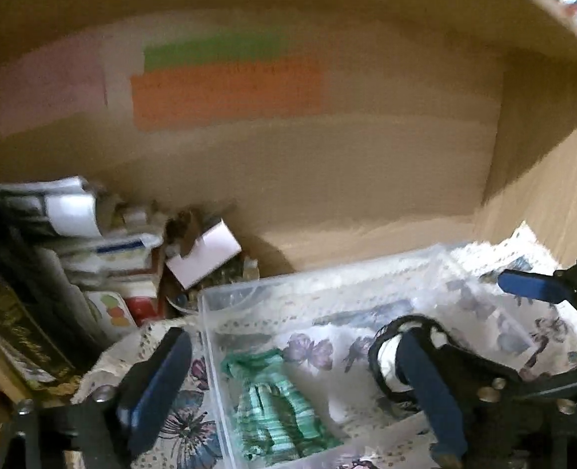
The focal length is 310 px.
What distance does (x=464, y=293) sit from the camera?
0.904ft

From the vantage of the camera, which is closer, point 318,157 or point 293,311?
point 293,311

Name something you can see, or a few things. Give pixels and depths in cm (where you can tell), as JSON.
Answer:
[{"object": "green knitted glove", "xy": [279, 414], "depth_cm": 18.7}, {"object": "clear plastic bin", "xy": [222, 408]}]

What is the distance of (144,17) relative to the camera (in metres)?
0.223

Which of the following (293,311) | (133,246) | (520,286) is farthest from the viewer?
(293,311)

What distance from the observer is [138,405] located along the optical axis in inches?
2.81

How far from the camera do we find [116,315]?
0.244m

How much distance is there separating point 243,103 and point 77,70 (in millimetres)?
189

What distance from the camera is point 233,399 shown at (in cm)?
20.4

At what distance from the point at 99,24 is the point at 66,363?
0.314m

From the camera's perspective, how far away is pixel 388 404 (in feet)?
0.757

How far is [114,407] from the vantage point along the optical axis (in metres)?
0.068

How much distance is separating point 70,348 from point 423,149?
0.469 m

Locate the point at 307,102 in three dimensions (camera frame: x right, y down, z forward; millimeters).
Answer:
(20, -149, 322)

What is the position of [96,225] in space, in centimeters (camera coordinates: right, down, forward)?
(-14.8, -0.9, 20.3)

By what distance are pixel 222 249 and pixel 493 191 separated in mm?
449

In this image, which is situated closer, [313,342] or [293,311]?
[313,342]

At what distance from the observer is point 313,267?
43.6cm
